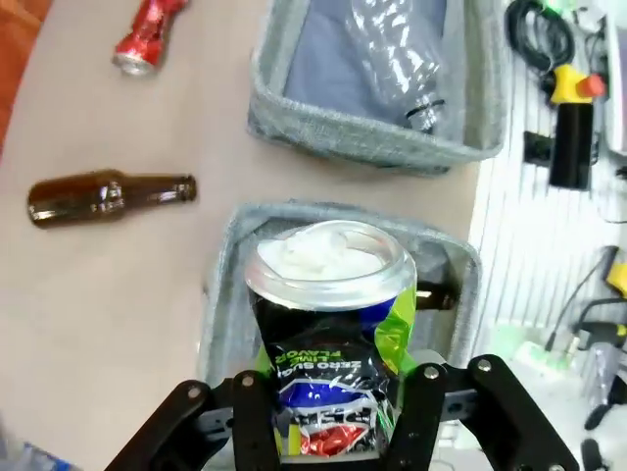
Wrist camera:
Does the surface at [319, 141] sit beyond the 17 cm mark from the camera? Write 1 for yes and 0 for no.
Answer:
1
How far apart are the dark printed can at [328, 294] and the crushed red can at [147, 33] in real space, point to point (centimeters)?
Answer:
34.1 cm
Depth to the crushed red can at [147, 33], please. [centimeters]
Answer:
29.0 cm
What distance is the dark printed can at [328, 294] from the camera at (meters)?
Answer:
0.101 m
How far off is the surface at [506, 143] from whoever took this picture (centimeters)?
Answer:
51.0 cm
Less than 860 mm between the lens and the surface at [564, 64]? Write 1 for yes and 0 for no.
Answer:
1
